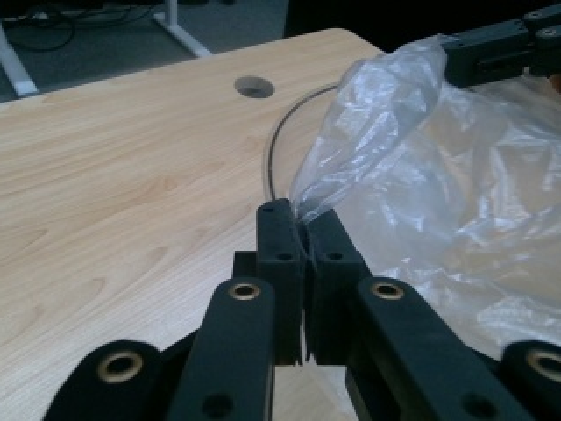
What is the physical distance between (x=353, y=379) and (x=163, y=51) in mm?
1907

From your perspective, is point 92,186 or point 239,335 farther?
point 92,186

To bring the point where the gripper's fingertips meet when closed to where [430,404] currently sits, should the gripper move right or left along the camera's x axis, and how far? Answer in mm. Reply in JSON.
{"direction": "right", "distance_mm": 17}

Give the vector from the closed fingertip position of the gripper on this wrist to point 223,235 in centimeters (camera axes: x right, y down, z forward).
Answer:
(-4.9, 1.3, 19.5)

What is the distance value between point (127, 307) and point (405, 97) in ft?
0.704

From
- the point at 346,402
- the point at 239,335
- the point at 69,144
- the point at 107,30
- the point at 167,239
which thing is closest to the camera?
the point at 239,335

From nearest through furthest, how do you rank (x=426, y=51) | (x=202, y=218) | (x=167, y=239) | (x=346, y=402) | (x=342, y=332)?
1. (x=342, y=332)
2. (x=426, y=51)
3. (x=346, y=402)
4. (x=167, y=239)
5. (x=202, y=218)

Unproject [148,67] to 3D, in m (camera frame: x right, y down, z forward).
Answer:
(-0.581, -0.626, 1.626)

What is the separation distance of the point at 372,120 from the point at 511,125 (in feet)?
0.288

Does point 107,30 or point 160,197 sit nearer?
point 160,197

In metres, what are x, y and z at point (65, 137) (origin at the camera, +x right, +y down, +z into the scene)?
(-0.204, -0.069, 0.346)

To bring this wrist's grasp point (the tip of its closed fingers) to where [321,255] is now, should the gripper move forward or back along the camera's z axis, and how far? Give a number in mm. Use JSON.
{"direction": "back", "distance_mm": 30}

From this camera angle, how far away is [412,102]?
0.172 metres

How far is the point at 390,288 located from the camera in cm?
7.6

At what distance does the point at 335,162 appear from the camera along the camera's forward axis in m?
0.137

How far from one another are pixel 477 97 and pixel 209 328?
196 mm

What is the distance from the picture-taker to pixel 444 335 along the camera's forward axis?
0.204 ft

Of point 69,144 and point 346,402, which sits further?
point 69,144

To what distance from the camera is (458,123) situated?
200mm

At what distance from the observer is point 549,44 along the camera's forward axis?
0.181 metres

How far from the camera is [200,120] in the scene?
15.84 inches

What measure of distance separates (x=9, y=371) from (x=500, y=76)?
0.316m

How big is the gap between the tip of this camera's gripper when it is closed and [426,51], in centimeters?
13.7

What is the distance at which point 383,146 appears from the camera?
0.150m

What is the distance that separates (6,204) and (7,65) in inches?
58.44

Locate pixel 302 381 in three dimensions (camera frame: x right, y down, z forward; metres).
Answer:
(0.014, 0.111, 0.247)

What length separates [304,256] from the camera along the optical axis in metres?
0.088
